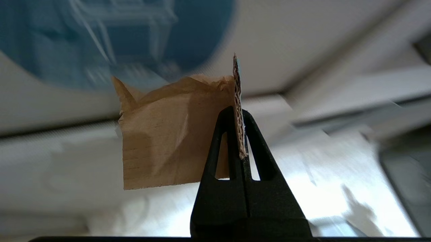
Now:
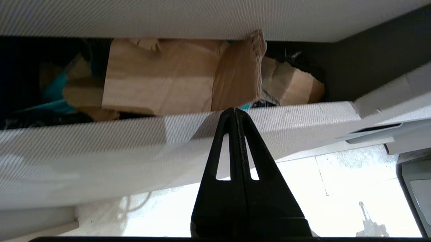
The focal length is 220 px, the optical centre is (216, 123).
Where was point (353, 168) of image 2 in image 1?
[337, 158]
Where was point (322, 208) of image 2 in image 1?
[311, 196]
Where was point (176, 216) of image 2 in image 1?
[178, 214]
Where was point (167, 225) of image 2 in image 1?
[171, 222]
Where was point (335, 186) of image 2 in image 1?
[321, 175]
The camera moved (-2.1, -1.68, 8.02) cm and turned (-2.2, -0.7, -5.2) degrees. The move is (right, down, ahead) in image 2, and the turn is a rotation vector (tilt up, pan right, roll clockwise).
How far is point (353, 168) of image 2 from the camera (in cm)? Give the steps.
In image 1: (337, 158)
Lens distortion: small
Corrected for the turn = (337, 158) rotated by (2.2, 0.7, 5.2) degrees = (336, 161)
Disparity in x = 336 - 353 = -17 px
Pixels from centre = 336 - 216 = 120 px
Depth = (focal length * move right - pixels from centre * move ahead) / disparity = (220 * (-2.1) - 120 * 8.02) / (-17) = (-462 - 962.4) / (-17) = -1424.4 / (-17) = 83.8 cm
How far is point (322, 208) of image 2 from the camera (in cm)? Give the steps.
In image 1: (311, 196)
Lens distortion: small
Corrected for the turn = (311, 196) rotated by (2.2, 0.7, 5.2) degrees = (306, 195)
Disparity in x = 306 - 322 = -16 px
Pixels from centre = 306 - 216 = 90 px
Depth = (focal length * move right - pixels from centre * move ahead) / disparity = (220 * (-2.1) - 90 * 8.02) / (-16) = (-462 - 721.8) / (-16) = -1183.8 / (-16) = 74.0 cm
